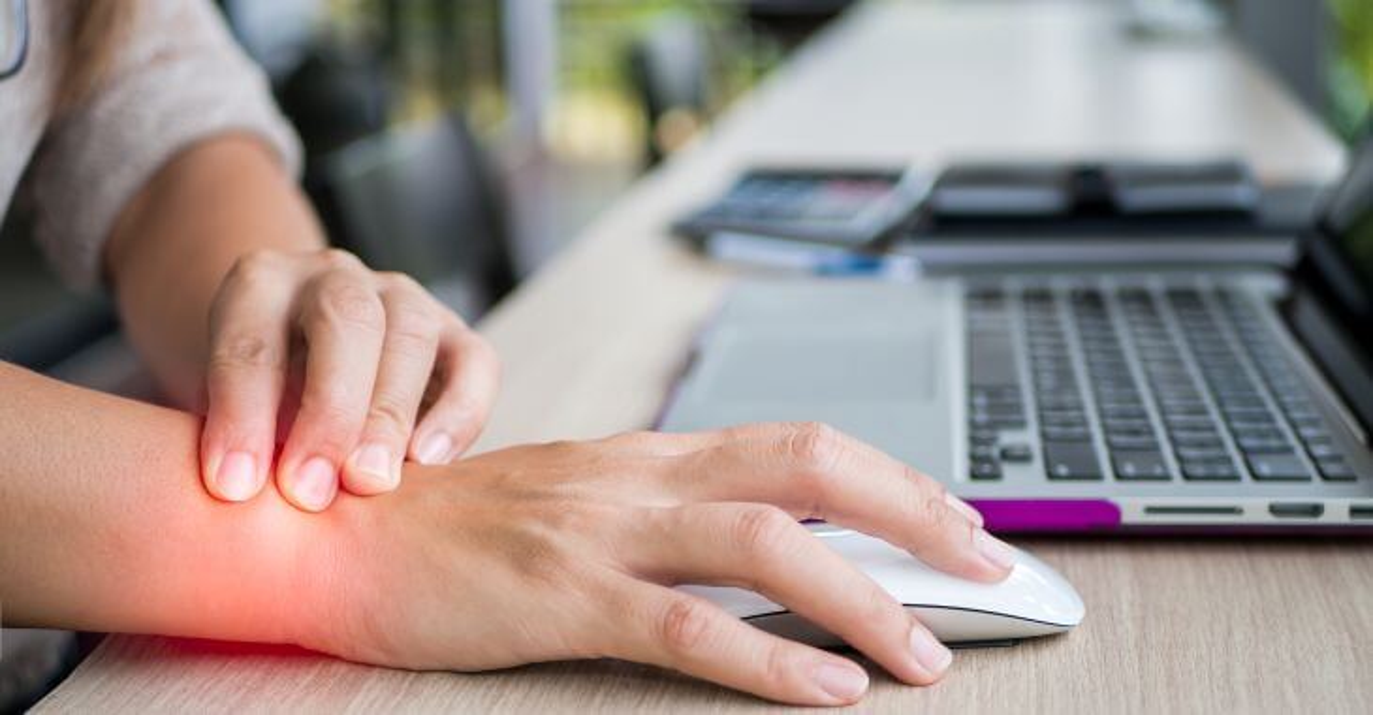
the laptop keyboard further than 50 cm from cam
Yes
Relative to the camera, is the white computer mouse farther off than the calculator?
No
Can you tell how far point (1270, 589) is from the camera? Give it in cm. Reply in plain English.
That's 65 cm.
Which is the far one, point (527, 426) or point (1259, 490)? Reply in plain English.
That would be point (527, 426).
